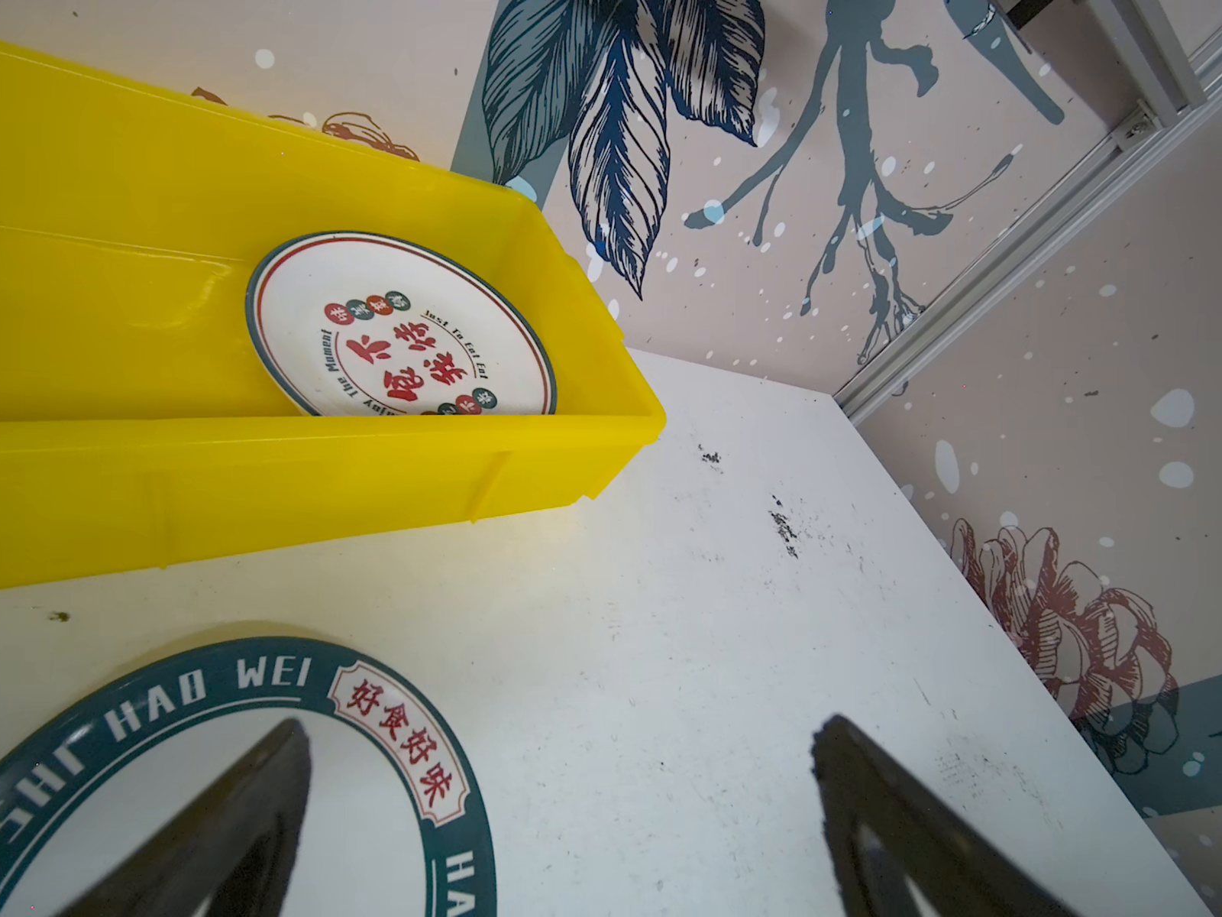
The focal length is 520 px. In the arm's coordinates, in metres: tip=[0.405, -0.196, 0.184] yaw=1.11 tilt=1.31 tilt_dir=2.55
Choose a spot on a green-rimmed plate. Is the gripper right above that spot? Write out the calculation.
Green-rimmed plate: pixel (376, 826)
Where the gripper would land: (360, 897)
Gap right in the picture ≈ 0.001 m
Gap up in the picture ≈ 0.022 m
Picture right, in the arm's axes = (cos(yaw), sin(yaw)) = (cos(1.11), sin(1.11)) = (0.445, 0.896)
Picture up, in the arm's axes = (-sin(yaw), cos(yaw)) = (-0.896, 0.445)
Move = gap right · picture right + gap up · picture up = 0.001 · (0.445, 0.896) + 0.022 · (-0.896, 0.445) = (-0.019, 0.011) m
New position = tip + move = (0.405, -0.196) + (-0.019, 0.011) = (0.386, -0.185) m
Distance to move = √((-0.019)² + 0.011²) = 0.022 m
Lined up (within 0.02 m)? 0.022 ≥ 0.02, so no
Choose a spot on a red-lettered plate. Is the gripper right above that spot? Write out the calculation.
Red-lettered plate: pixel (401, 325)
Where the gripper would land: (360, 897)
Gap right in the picture ≈ -0.056 m (measured in the arm's xy plane; from this camera angle, the point appears right of the landing spot)
Gap up in the picture ≈ 0.286 m
Picture right, in the arm's axes = (cos(yaw), sin(yaw)) = (cos(1.11), sin(1.11)) = (0.445, 0.896)
Picture up, in the arm's axes = (-sin(yaw), cos(yaw)) = (-0.896, 0.445)
Move = gap right · picture right + gap up · picture up = -0.056 · (0.445, 0.896) + 0.286 · (-0.896, 0.445) = (-0.281, 0.077) m
New position = tip + move = (0.405, -0.196) + (-0.281, 0.077) = (0.124, -0.119) m
Distance to move = √((-0.281)² + 0.077²) = 0.291 m
Lined up (within 0.02 m)? 0.291 ≥ 0.02, so no
